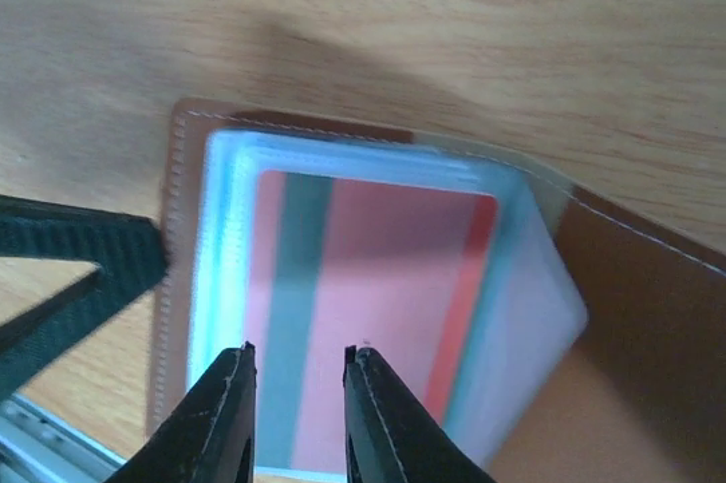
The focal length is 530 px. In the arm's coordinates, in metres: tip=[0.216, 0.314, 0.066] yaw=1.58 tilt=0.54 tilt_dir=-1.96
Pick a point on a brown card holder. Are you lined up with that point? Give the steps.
Brown card holder: pixel (626, 430)
Going straight down, the gripper lands at: (402, 268)
Gap right in the picture ≈ 0.057 m
Gap up in the picture ≈ -0.031 m
Picture right, in the arm's axes = (cos(yaw), sin(yaw)) = (cos(1.58), sin(1.58)) = (-0.009, 1.000)
Picture up, in the arm's axes = (-sin(yaw), cos(yaw)) = (-1.000, -0.009)
Move = gap right × picture right + gap up × picture up = 0.057 × (-0.009, 1.000) + (-0.031) × (-1.000, -0.009) = (0.030, 0.057) m
New position = tip + move = (0.216, 0.314) + (0.030, 0.057) = (0.246, 0.371) m
Distance to move = √(0.030² + 0.057²) = 0.064 m
Lined up (within 0.02 m)? 0.064 ≥ 0.02, so no
